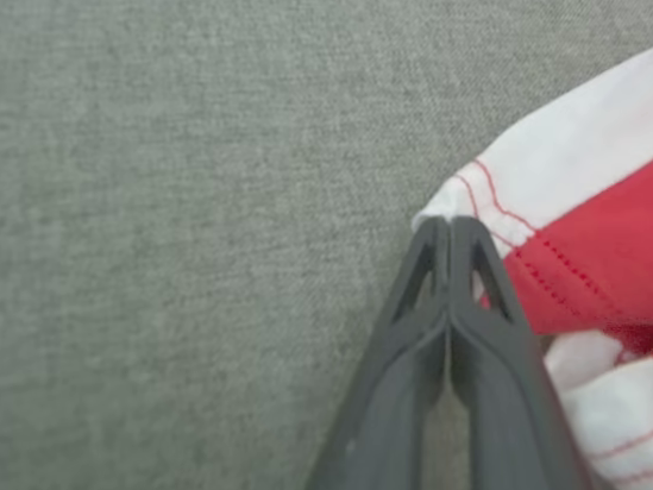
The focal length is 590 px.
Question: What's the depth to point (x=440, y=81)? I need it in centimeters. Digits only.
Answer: 11.7

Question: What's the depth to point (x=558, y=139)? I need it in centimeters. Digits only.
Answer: 10.7

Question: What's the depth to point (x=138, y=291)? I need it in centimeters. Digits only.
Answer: 9.8

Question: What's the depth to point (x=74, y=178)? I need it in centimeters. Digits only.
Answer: 10.4

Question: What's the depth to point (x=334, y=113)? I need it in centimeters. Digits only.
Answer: 11.2

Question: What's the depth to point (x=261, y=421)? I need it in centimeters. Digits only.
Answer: 9.4

